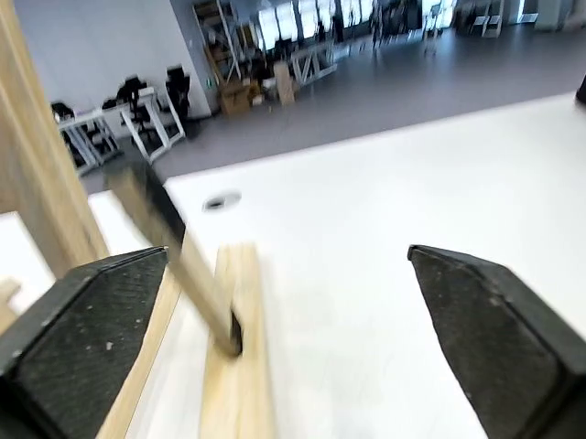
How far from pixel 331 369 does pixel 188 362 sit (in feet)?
0.327

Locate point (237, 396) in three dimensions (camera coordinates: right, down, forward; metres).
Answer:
(-0.027, 0.082, 0.144)

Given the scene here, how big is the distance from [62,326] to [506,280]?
0.310 ft

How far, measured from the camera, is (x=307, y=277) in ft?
0.762

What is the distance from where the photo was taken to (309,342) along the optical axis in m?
0.184

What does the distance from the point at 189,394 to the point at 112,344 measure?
12.9cm

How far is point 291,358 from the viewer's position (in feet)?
0.583

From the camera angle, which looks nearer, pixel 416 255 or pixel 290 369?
pixel 416 255

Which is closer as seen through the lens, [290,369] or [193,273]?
[193,273]

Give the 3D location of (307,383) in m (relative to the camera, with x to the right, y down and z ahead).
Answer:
(0.010, 0.086, 0.163)

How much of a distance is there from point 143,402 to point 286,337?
0.324 ft

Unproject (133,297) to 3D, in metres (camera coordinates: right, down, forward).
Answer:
(-0.044, 0.017, 0.078)

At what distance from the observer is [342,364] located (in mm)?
168

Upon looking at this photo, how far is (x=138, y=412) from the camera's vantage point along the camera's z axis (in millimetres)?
174

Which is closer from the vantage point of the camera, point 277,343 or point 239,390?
point 239,390

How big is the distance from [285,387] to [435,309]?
11.5 centimetres

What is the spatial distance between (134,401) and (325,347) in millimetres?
124

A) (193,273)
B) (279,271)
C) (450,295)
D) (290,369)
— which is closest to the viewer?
(450,295)

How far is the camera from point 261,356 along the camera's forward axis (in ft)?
0.535

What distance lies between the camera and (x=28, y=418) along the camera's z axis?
0.154ft

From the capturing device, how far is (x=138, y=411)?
0.572ft

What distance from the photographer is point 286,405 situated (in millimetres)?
156

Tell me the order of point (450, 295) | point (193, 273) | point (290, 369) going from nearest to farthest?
point (450, 295) → point (193, 273) → point (290, 369)
